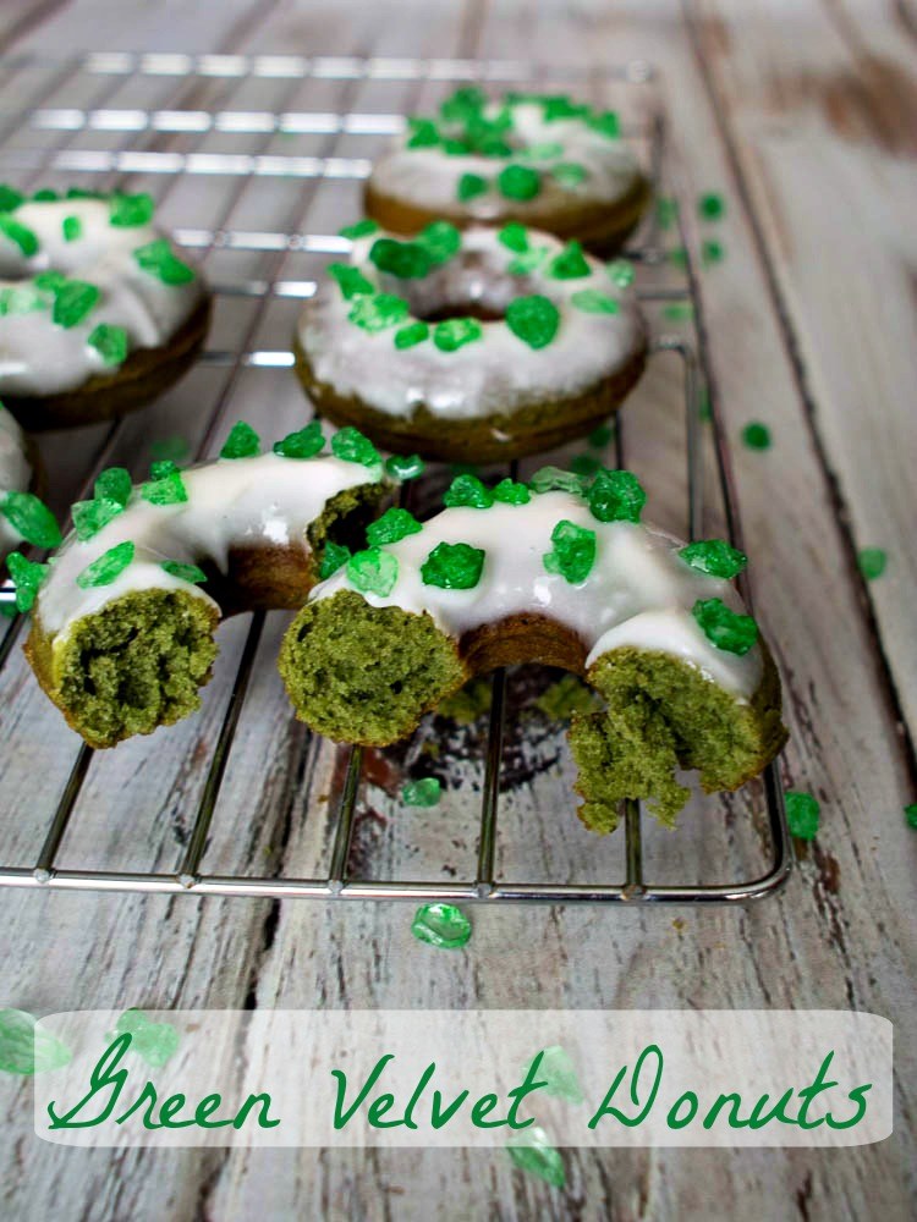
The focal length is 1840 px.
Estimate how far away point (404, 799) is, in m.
0.31
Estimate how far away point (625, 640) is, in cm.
28.0
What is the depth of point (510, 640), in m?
0.30
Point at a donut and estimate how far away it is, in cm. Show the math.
Pixel: (550, 615)
Edge pixels: (312, 593), (774, 673)
Size in pixels = sqrt((774 - 312)^2 + (673 - 593)^2) = 469 px
Real size ≈ 7.4 cm
Distance = focal length * real size / size in pixels = 1840 * 7.4 / 469 = 29.0 cm
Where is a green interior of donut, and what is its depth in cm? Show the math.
Pixel: (364, 669)
Edge pixels: (279, 659), (462, 678)
Size in pixels = sqrt((462 - 279)^2 + (678 - 659)^2) = 184 px
Real size ≈ 2.9 cm
Distance = focal length * real size / size in pixels = 1840 * 2.9 / 184 = 29.0 cm
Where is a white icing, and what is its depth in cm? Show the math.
Pixel: (589, 609)
Edge pixels: (336, 572), (758, 645)
Size in pixels = sqrt((758 - 336)^2 + (645 - 572)^2) = 428 px
Real size ≈ 6.8 cm
Distance = focal length * real size / size in pixels = 1840 * 6.8 / 428 = 29.2 cm
